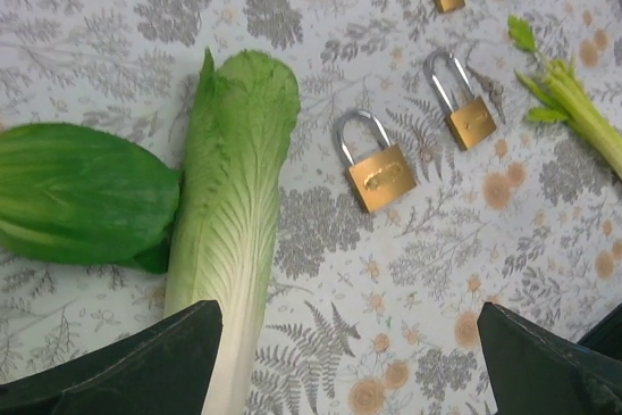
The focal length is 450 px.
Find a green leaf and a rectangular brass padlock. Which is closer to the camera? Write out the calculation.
Green leaf: pixel (520, 32), depth: about 56.9 cm
Rectangular brass padlock: pixel (472, 124), depth: about 51.3 cm
Compare the depths: 51.3 < 56.9
Answer: rectangular brass padlock
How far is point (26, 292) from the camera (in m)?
0.333
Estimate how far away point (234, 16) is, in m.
0.411
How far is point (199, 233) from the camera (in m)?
0.324
